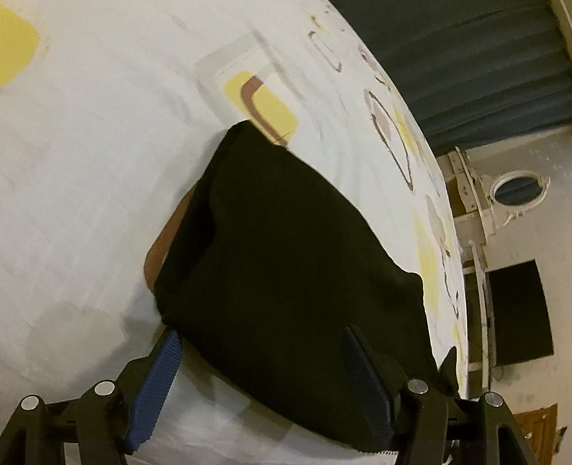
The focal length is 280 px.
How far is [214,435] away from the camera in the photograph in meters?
0.12

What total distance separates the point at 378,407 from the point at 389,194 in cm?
43.7

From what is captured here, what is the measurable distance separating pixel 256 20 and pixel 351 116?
22.4cm

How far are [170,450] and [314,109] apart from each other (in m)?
0.37

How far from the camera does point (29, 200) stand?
0.283 feet

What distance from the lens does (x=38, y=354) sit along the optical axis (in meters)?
0.07

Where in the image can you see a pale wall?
(559,273)

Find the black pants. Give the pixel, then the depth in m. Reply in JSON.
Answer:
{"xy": [291, 273], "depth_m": 0.187}

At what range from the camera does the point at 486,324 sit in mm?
1443

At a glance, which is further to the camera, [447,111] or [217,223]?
[447,111]

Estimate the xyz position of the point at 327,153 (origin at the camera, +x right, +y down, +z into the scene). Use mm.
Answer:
(49, -93, 320)

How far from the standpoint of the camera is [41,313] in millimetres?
80

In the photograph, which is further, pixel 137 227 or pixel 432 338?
pixel 432 338

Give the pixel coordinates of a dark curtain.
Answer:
(467,33)

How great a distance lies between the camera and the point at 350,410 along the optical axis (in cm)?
18.1

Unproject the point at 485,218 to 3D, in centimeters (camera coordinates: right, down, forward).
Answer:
(184.3, -16.4, 212.2)

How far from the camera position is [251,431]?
0.14 metres

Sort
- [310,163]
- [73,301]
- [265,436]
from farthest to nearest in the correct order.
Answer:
[310,163] → [265,436] → [73,301]

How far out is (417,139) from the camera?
1127 millimetres

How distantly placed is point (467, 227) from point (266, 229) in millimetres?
2443
